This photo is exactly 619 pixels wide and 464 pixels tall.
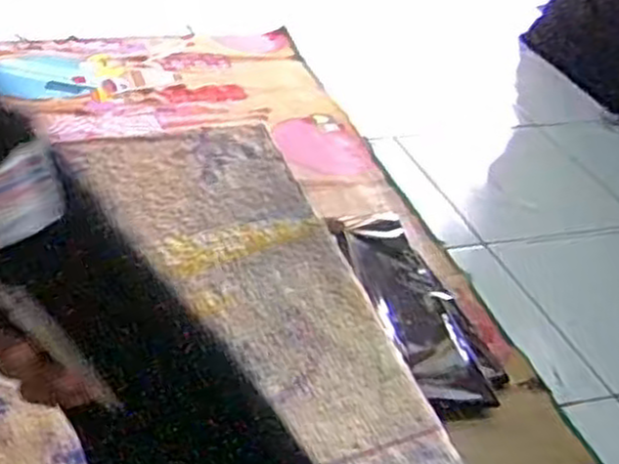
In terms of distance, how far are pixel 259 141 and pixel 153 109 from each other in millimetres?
758

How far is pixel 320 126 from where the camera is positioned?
1.439m

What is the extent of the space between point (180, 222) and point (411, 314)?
53.8 centimetres

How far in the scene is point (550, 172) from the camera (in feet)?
5.937

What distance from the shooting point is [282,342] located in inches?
21.84

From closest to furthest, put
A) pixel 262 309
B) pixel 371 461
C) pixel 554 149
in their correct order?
pixel 371 461 → pixel 262 309 → pixel 554 149

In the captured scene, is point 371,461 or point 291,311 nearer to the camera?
point 371,461

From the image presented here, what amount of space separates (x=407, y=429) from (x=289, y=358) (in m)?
0.092

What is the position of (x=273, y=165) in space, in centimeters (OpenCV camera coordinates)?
(-3.5, -5.6, 67.0)

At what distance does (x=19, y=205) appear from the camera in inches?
11.41

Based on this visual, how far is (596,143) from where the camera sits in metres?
1.704

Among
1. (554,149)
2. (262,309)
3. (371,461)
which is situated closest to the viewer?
(371,461)

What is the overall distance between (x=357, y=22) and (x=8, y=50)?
1089mm

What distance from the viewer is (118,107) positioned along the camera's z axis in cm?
136.0

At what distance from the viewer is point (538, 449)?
0.986 metres

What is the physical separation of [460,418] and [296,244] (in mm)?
497

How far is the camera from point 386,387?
0.558 meters

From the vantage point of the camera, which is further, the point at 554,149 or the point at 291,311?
the point at 554,149

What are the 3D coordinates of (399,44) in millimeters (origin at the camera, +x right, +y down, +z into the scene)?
(213, -486, 2152)

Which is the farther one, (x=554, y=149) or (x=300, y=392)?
(x=554, y=149)

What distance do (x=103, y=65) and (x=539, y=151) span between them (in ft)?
3.156

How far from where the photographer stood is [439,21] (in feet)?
6.895

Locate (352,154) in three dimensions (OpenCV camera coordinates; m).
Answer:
(0.065, -0.134, 1.428)
